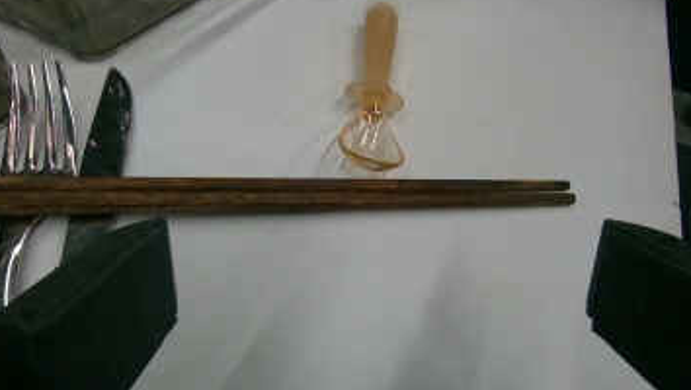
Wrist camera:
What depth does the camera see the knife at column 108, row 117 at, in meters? about 0.170 m
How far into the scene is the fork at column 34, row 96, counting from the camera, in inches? about 6.5 in
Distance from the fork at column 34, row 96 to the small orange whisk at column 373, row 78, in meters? about 0.141 m
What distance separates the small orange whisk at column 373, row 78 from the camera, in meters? about 0.202 m
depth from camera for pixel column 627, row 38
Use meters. about 0.292 m
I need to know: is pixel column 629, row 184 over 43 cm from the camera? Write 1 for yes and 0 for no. 0
